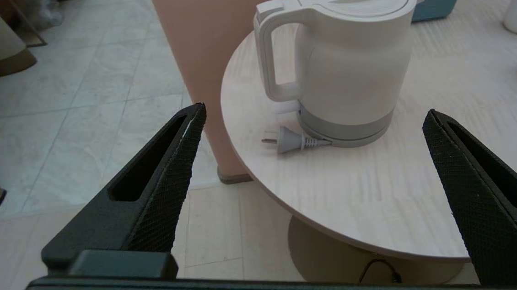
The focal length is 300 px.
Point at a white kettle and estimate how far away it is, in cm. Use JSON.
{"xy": [353, 9], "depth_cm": 29.5}
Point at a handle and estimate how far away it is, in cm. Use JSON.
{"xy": [277, 12], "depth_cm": 29.7}
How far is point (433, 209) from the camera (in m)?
0.351
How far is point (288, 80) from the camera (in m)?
0.505
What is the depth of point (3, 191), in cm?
131.4
